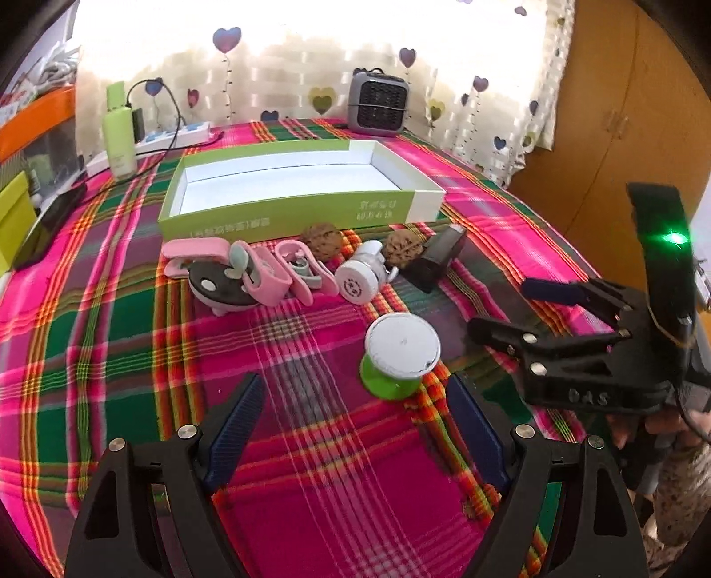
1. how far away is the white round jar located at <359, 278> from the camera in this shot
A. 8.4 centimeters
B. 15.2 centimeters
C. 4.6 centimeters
B. 15.2 centimeters
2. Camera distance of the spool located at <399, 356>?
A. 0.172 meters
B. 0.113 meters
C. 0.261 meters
B. 0.113 meters
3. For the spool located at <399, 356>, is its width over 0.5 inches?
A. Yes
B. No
A. Yes
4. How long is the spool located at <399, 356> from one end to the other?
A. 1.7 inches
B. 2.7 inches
A. 1.7 inches
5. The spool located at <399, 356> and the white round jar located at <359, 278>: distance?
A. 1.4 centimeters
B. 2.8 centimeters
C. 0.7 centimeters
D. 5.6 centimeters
D. 5.6 centimeters
